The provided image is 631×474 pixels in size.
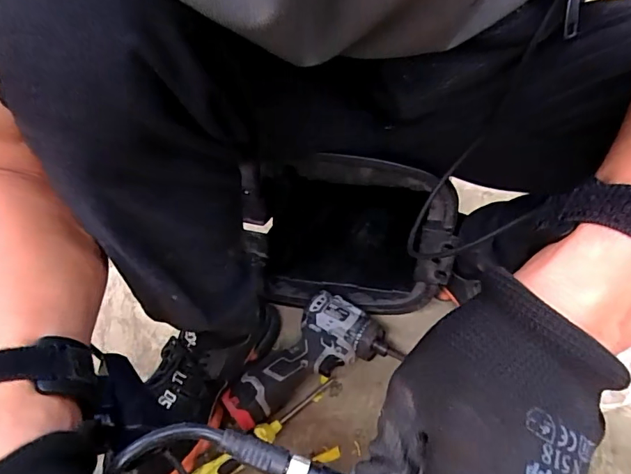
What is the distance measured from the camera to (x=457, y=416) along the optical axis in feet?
0.52

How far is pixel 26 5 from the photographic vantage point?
0.708 feet

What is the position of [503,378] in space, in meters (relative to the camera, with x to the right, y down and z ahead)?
(0.066, 0.050, 0.159)

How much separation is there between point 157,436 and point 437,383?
14.0cm

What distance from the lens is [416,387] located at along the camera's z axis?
0.18m

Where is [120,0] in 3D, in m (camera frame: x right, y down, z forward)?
(-0.087, -0.105, 0.201)

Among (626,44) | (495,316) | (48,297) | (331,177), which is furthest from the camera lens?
(331,177)

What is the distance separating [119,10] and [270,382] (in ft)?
1.40

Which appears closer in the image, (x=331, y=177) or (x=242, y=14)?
(x=242, y=14)

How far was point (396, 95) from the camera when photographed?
1.349 feet

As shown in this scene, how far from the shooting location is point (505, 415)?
0.15m

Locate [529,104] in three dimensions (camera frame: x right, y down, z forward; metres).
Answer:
(0.162, -0.100, 0.344)

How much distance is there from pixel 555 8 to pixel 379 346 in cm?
39.3

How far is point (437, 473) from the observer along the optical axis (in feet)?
0.51

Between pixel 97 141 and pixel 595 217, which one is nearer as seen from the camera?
pixel 595 217

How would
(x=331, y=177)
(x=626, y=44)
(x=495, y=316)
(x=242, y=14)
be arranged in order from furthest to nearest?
(x=331, y=177)
(x=626, y=44)
(x=242, y=14)
(x=495, y=316)

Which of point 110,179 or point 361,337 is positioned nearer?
point 110,179

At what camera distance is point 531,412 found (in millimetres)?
155

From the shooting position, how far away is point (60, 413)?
21.7 centimetres

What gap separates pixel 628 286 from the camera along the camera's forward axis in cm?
16.7

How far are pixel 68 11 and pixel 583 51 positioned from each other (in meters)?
0.33

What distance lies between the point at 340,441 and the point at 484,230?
0.942ft

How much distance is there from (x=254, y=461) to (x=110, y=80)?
0.645 feet
